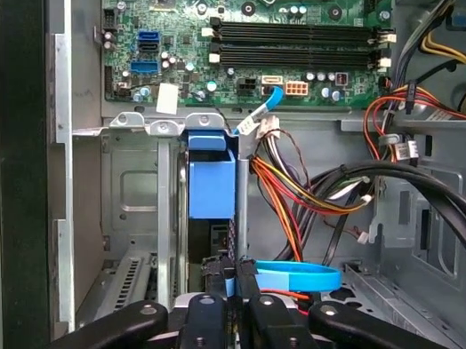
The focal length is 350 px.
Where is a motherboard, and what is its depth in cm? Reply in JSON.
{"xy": [227, 11], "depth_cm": 29.6}
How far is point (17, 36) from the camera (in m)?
0.14
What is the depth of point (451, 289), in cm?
23.6
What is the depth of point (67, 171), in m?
0.15
